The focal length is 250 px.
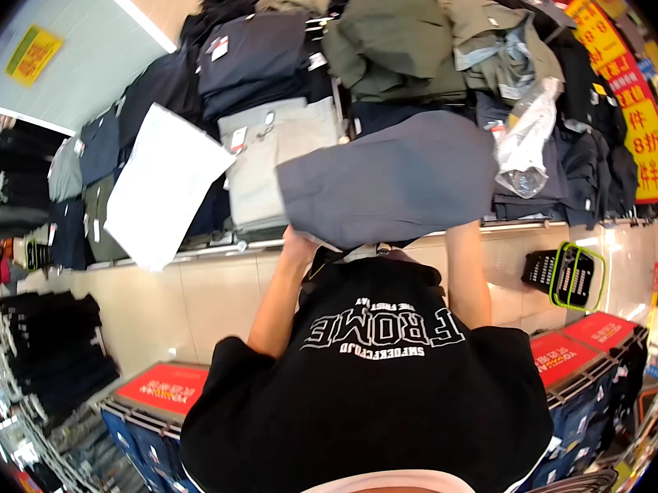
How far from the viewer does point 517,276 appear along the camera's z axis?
4.319ft

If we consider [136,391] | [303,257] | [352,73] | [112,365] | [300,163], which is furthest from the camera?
[112,365]

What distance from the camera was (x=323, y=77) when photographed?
60.5 centimetres

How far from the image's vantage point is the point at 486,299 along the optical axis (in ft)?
1.15

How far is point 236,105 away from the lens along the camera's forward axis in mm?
598

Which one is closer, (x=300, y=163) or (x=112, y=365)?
(x=300, y=163)

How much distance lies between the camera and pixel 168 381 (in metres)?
1.14

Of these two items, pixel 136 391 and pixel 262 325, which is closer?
pixel 262 325

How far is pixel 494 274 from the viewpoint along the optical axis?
138.3 cm

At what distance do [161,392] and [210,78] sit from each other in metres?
1.48

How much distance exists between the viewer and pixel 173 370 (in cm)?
130.1

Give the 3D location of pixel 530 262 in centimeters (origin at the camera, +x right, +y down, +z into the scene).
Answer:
(127.5, 9.8, 122.7)

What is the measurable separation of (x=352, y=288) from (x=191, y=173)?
0.50 metres

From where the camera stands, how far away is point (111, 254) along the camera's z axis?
63.2 cm

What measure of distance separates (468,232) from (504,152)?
35.9cm

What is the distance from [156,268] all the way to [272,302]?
434 millimetres

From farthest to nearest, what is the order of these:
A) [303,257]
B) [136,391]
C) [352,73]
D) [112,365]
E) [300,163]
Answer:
[112,365], [136,391], [352,73], [303,257], [300,163]

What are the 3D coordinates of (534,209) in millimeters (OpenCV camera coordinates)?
(653, -119, 599)

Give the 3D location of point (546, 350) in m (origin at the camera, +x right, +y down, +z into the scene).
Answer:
(1.305, 0.616, 0.987)

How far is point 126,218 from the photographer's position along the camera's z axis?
576 millimetres

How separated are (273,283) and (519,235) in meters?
1.58

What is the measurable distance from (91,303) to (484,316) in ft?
8.83
